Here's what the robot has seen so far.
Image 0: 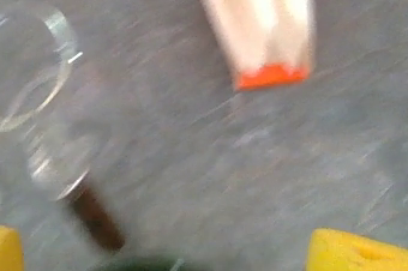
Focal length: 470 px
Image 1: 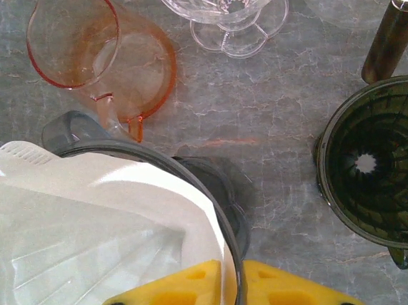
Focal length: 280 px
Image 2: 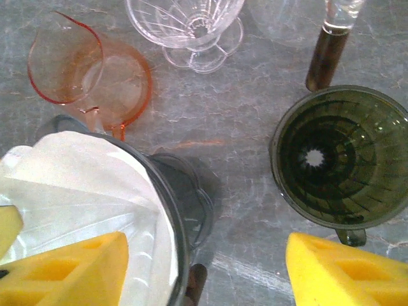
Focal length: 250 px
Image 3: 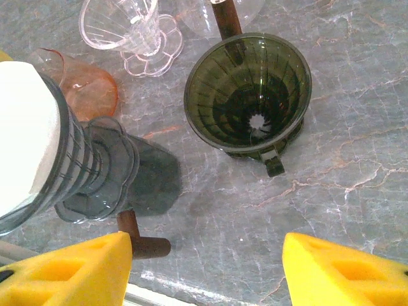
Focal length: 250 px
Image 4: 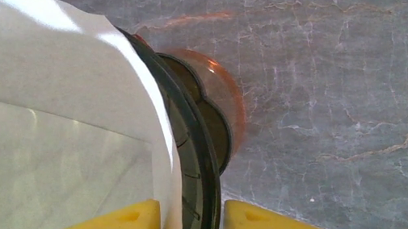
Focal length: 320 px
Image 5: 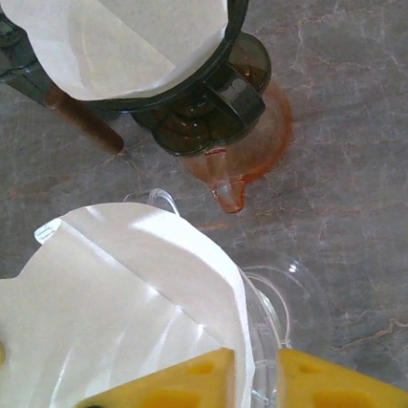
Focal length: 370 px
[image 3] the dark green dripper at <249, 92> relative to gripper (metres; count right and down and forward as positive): (0.044, -0.013, 0.192)
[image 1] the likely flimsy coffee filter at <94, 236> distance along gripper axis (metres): 0.035
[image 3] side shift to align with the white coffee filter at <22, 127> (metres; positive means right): -0.098
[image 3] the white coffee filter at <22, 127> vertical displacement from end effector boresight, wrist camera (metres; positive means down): -0.026
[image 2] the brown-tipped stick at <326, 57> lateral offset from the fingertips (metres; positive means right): 0.096
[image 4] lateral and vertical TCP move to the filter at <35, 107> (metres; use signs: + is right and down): (-0.062, -0.014)
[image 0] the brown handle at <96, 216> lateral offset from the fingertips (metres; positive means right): -0.038
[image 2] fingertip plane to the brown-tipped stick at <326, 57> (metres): 0.143
